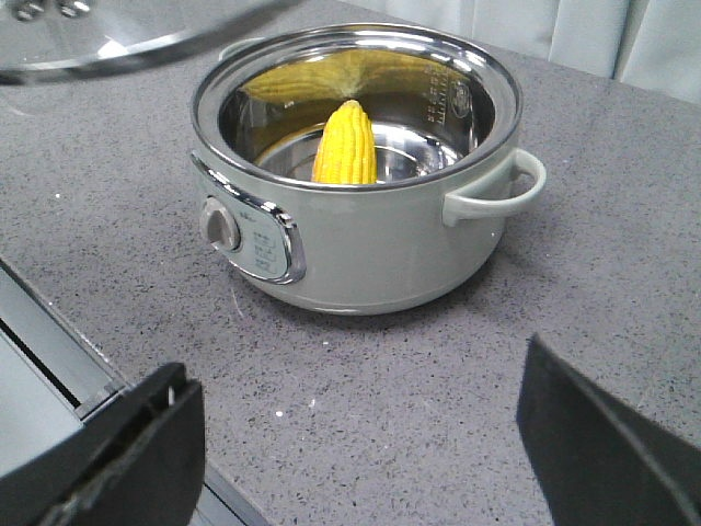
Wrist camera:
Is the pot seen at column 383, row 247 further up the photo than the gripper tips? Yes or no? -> yes
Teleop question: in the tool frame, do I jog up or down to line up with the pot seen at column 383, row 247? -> down
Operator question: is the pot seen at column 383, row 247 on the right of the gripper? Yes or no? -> yes
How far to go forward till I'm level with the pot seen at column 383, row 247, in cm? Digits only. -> 22
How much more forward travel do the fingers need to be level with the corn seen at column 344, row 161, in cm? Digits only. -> 31
